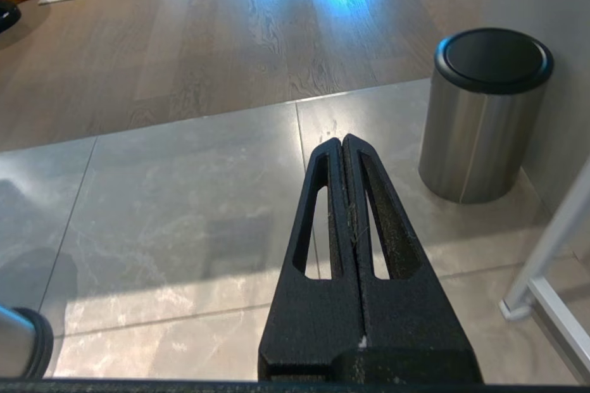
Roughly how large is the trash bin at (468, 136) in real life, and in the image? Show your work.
Actual span ≈ 35.4 cm
Opposite edges: (448, 199), (504, 29)
Apparent span = √((504 − 448)² + (199 − 29)²) = 179 px
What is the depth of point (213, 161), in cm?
104.9
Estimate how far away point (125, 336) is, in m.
0.778
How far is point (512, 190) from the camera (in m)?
0.885
